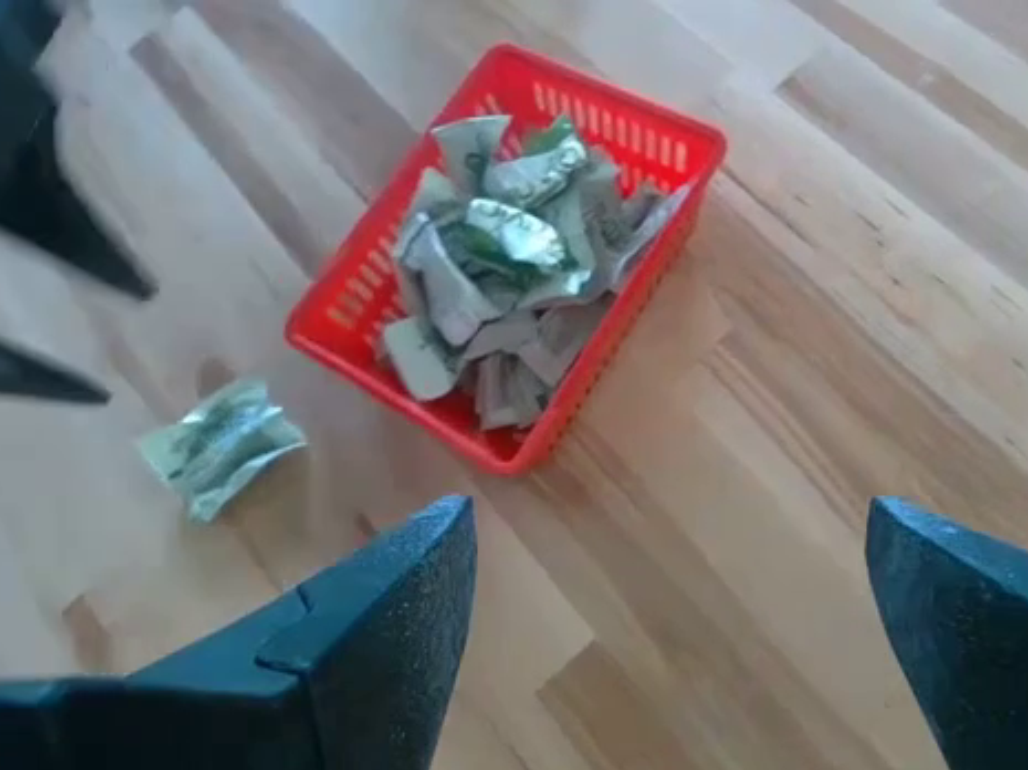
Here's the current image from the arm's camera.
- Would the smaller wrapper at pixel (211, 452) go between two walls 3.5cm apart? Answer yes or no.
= no
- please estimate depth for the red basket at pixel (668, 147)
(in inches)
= 11.4
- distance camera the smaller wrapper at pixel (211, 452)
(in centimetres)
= 32.1
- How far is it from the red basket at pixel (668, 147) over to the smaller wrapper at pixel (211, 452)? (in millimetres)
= 241
